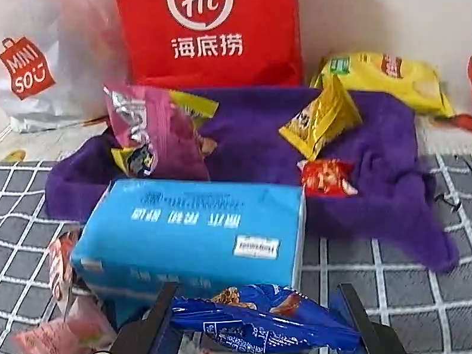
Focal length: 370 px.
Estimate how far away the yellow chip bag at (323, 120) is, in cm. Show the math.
True span ~ 4.7 cm
Endpoints: (307, 104), (339, 135)
Apparent span = sqrt((339 - 307)**2 + (135 - 104)**2) = 45 px
Depth = focal length * true span / apparent span = 370 * 4.7 / 45 = 38.6 cm
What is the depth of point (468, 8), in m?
0.440
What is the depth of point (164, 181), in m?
0.277
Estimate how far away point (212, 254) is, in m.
0.220
